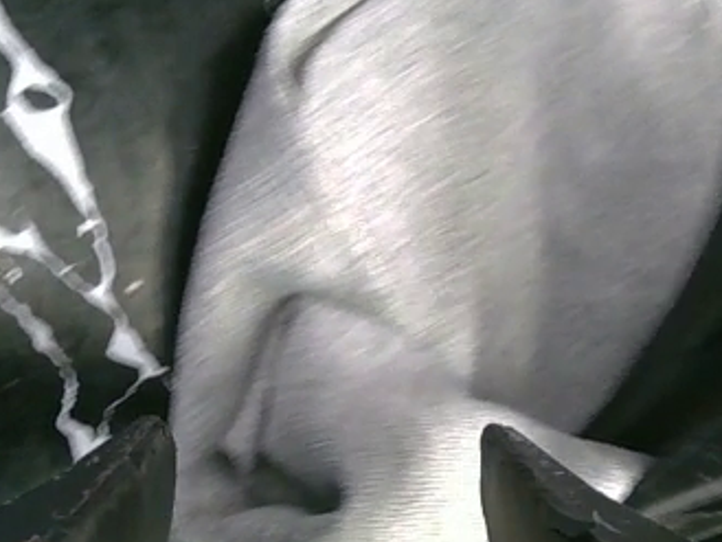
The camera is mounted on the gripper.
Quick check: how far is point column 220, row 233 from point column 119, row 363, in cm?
3.3 cm
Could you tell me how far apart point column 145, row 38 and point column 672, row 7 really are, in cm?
18.0 cm
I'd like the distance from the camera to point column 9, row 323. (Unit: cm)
14.9 cm
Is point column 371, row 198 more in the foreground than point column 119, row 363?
no
